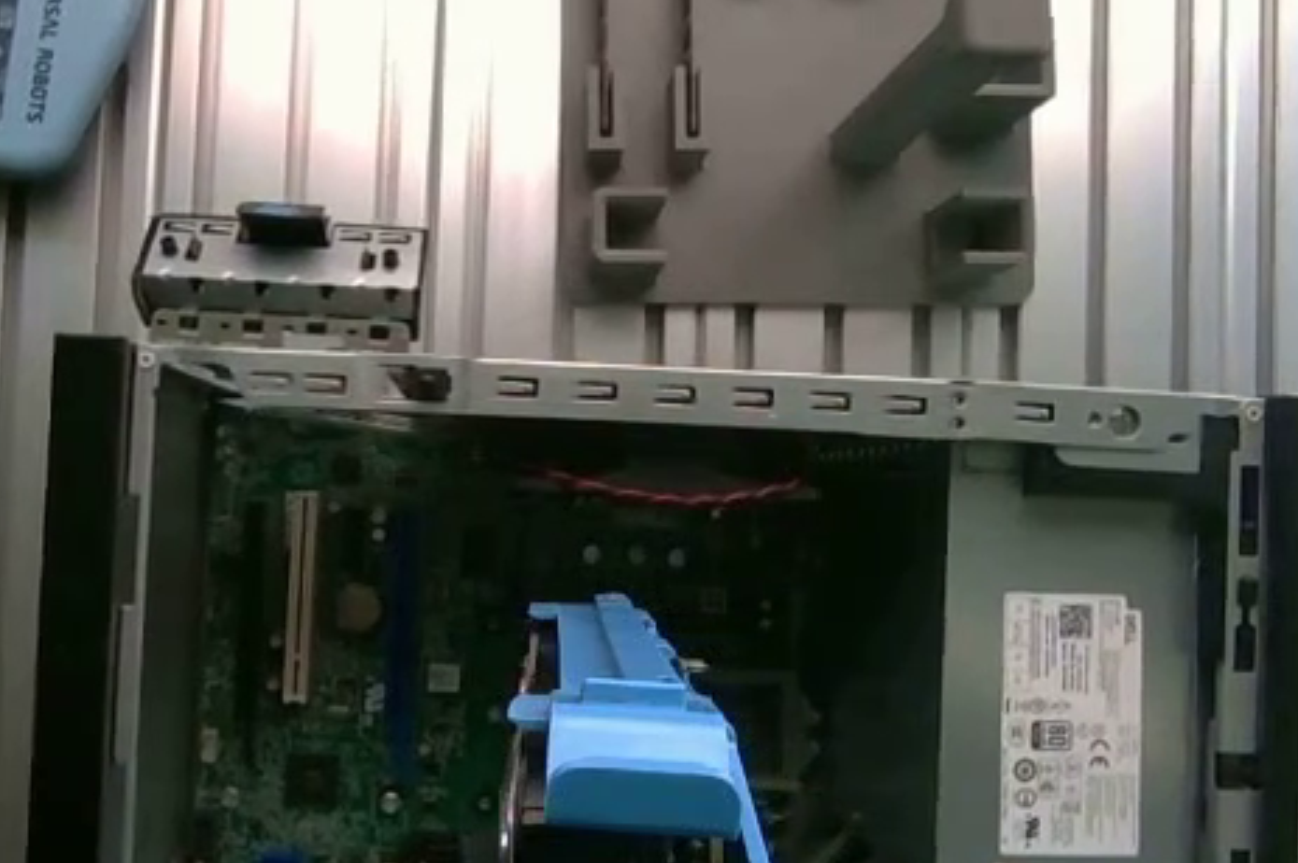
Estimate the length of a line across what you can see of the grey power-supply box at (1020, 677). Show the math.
True size ~ 11.1 cm
Opposite edges: (851, 667), (1198, 689)
Size in the image = sqrt((1198 - 851)**2 + (689 - 667)**2) = 348 px
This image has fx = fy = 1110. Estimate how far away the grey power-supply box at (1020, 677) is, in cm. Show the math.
Depth = focal length * true size / size in the image = 1110 * 11.1 / 348 = 35.4 cm
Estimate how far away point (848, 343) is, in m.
0.491
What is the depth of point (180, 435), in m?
0.369
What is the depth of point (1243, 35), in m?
0.506
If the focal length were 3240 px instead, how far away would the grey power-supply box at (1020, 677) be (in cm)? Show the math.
Depth = focal length * true size / size in the image = 3240 * 11.1 / 348 = 103.3 cm
